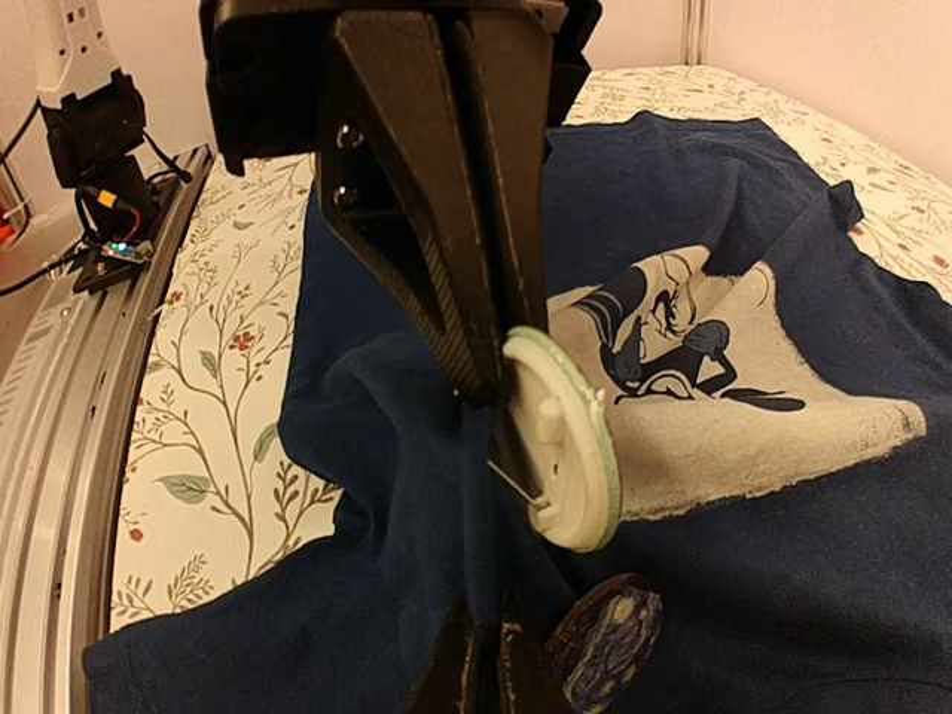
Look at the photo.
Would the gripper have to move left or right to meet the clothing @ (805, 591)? Right!
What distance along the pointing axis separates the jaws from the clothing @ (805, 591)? Approximately 1.7 cm.
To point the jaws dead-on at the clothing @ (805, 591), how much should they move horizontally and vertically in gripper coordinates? 10.0 cm to the right, then 3.2 cm down.
